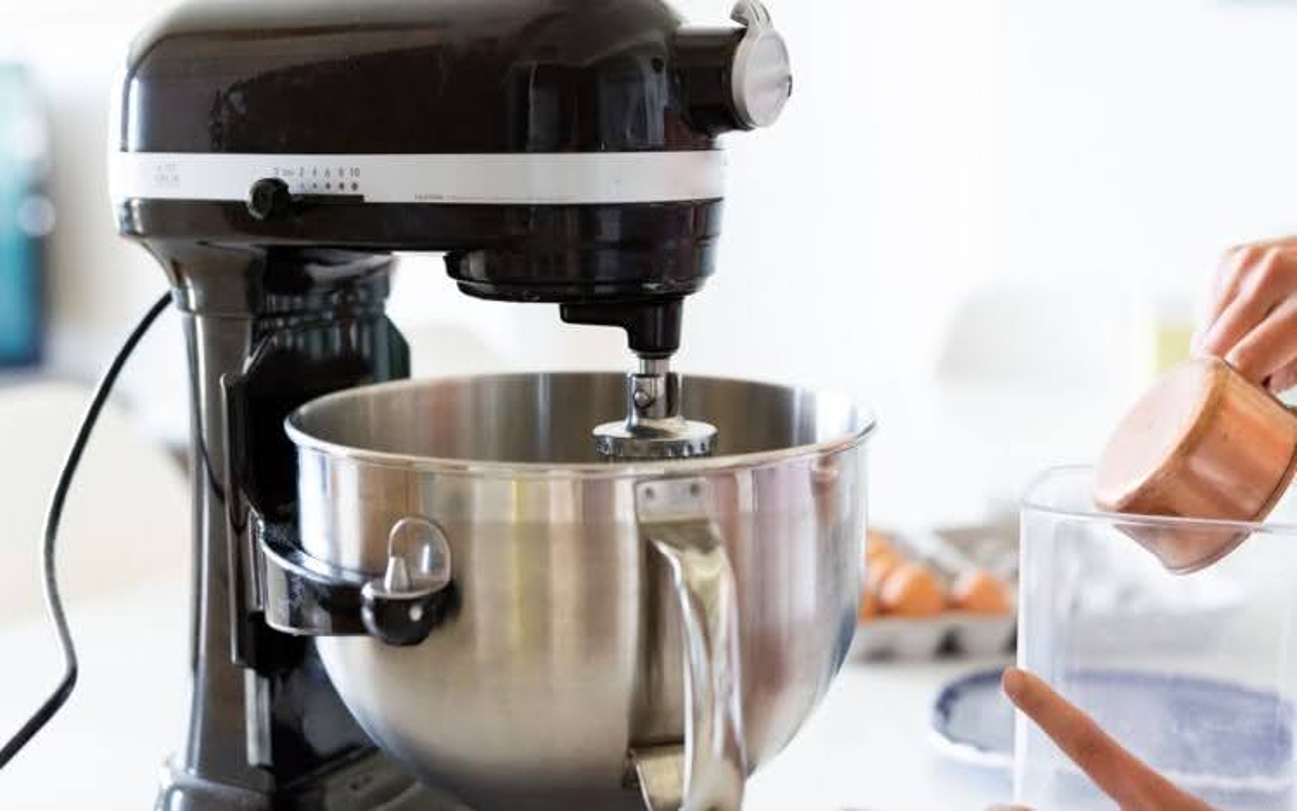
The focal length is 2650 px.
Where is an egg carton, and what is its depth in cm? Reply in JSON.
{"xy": [948, 625], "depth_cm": 152.9}
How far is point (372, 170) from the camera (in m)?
1.160
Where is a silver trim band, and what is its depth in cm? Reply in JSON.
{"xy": [426, 177], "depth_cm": 114.9}
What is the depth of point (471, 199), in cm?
114.1
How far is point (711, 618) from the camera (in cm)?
104.1
